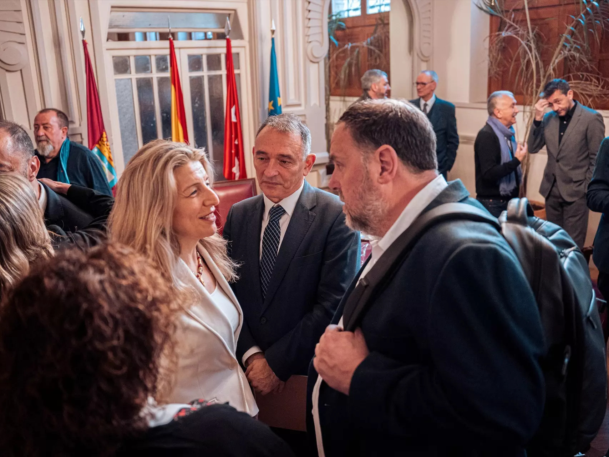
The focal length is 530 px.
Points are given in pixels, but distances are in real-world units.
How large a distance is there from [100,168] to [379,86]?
3068 mm

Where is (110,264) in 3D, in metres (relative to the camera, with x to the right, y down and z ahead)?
(-0.33, 0.06, 0.90)

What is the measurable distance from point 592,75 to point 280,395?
5.00 meters

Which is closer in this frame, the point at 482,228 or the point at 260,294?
the point at 482,228

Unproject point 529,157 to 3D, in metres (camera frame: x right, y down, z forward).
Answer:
(2.53, -0.79, 5.86)

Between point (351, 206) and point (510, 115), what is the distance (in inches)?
130

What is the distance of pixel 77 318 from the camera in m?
0.82

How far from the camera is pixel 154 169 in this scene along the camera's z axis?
161cm

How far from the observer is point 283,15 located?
18.3 feet

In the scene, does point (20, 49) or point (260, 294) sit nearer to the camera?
point (260, 294)

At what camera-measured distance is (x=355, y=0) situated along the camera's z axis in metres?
8.64

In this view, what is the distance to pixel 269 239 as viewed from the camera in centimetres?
204

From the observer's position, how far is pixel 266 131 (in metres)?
2.12

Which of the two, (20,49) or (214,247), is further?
(20,49)

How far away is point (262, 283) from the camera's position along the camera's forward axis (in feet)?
6.59

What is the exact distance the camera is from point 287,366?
1.91 m

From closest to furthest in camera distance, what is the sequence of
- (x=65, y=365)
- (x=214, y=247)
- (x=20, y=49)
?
1. (x=65, y=365)
2. (x=214, y=247)
3. (x=20, y=49)

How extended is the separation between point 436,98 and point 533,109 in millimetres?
1060

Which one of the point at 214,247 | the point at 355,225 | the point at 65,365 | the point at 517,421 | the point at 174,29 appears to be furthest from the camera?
the point at 174,29

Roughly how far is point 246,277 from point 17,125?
1.23 metres

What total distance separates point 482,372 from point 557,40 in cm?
568

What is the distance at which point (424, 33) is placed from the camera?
6.87 metres

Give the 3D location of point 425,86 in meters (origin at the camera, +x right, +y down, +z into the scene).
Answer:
(1.34, -1.57, 5.78)
